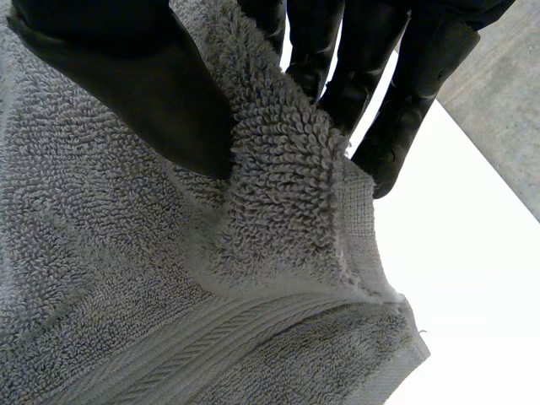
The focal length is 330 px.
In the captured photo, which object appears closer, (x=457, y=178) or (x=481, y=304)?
(x=481, y=304)

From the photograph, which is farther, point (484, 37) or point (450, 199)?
point (484, 37)

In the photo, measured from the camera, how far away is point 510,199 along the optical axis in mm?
545

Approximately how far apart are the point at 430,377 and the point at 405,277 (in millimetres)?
103

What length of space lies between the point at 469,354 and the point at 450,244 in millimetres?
133

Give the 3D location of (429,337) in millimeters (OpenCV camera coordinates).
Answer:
(174, 147, 353)

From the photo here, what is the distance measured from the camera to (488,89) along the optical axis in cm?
57.6

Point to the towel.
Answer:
[278, 185]

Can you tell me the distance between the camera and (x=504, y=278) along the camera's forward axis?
1.426 feet

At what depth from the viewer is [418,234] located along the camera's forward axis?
41.6 cm

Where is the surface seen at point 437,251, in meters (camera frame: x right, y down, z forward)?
(0.214, 0.064, 0.415)

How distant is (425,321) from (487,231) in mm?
202

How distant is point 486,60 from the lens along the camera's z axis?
0.573 m

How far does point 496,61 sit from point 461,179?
22.7cm

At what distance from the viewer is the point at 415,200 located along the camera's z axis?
446mm

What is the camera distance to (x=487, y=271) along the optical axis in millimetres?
429

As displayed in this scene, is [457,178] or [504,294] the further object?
[457,178]

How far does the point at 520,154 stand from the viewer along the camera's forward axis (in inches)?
21.67
